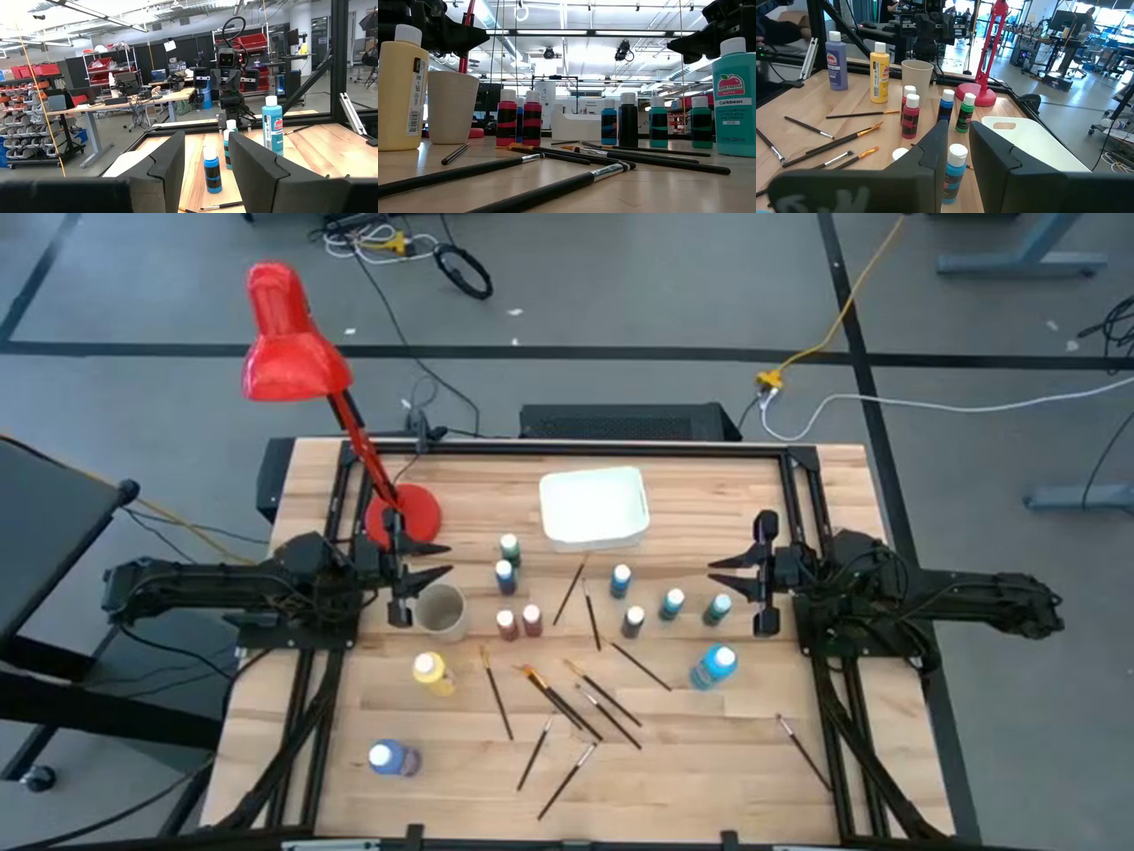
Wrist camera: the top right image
1. Looking through the gripper camera, what's the vertical distance between the gripper's aim line and the blue bottle at x=954, y=172 (centimetres)? Tell me briefly.
Just 12.4 centimetres down.
2. Is the blue bottle at x=954, y=172 beyond where the jaws end up after a 7 centimetres advance along their pointing direction?
yes
